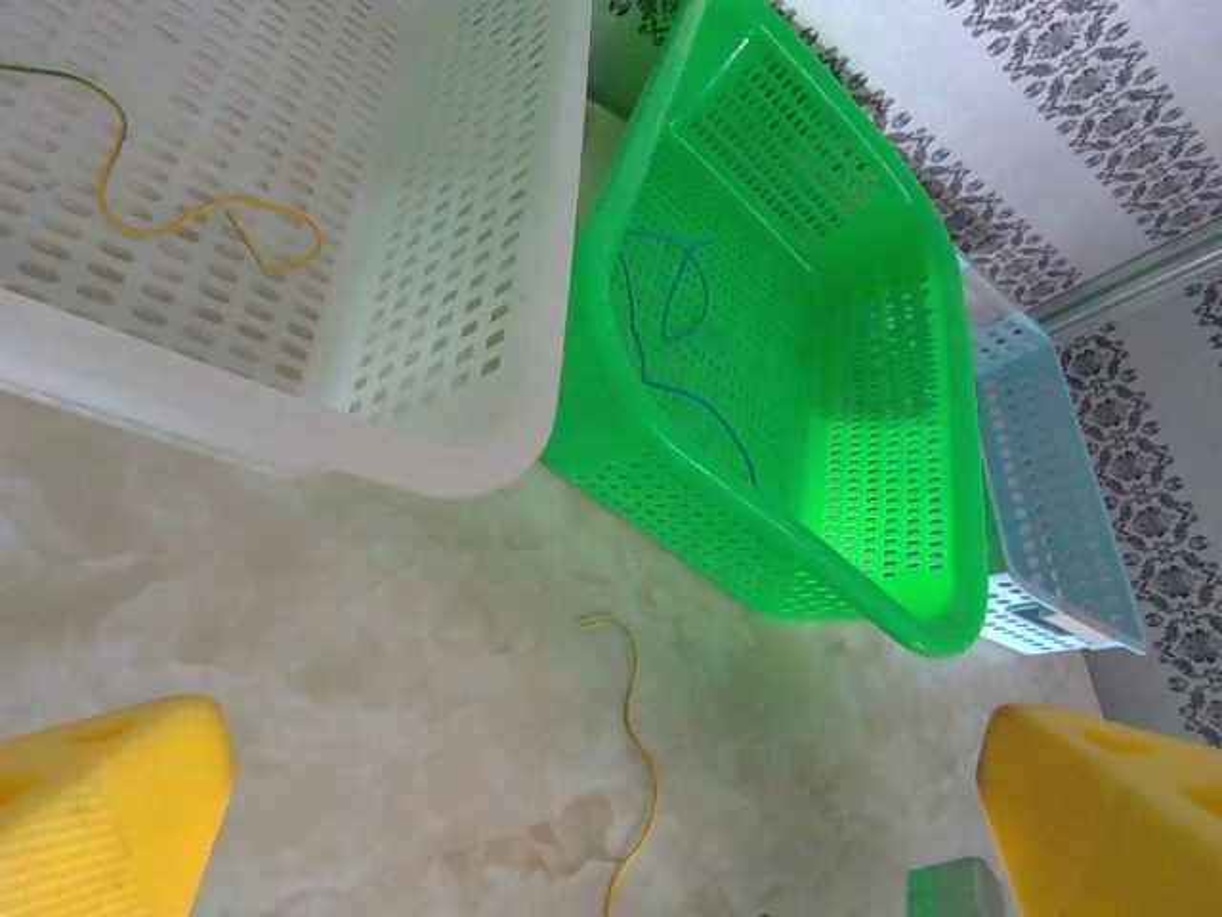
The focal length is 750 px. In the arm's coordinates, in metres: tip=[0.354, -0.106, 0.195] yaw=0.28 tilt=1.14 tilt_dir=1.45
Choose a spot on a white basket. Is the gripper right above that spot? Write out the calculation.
White basket: pixel (413, 123)
Spot straight below the gripper: (194, 826)
Error right in the image ≈ 0.007 m
Error up in the image ≈ 0.290 m
Image right, in the arm's axes = (cos(yaw), sin(yaw)) = (cos(0.28), sin(0.28)) = (0.961, 0.276)
Image up, in the arm's axes = (-sin(yaw), cos(yaw)) = (-0.276, 0.961)
Move = error right × image right + error up × image up = 0.007 × (0.961, 0.276) + 0.290 × (-0.276, 0.961) = (-0.073, 0.281) m
Target = tip + move = (0.354, -0.106) + (-0.073, 0.281) = (0.281, 0.175) m
Length of the move = √((-0.073)² + 0.281²) = 0.290 m
Lined up (within 0.02 m)? 0.290 ≥ 0.02, so no
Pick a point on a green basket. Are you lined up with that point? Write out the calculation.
Green basket: pixel (770, 386)
Spot straight below the gripper: (194, 826)
Error right in the image ≈ 0.272 m
Error up in the image ≈ 0.273 m
Image right, in the arm's axes = (cos(yaw), sin(yaw)) = (cos(0.28), sin(0.28)) = (0.961, 0.276)
Image up, in the arm's axes = (-sin(yaw), cos(yaw)) = (-0.276, 0.961)
Move = error right × image right + error up × image up = 0.272 × (0.961, 0.276) + 0.273 × (-0.276, 0.961) = (0.186, 0.337) m
Target = tip + move = (0.354, -0.106) + (0.186, 0.337) = (0.540, 0.231) m
Length of the move = √(0.186² + 0.337²) = 0.385 m
Lined up (within 0.02 m)? 0.385 ≥ 0.02, so no
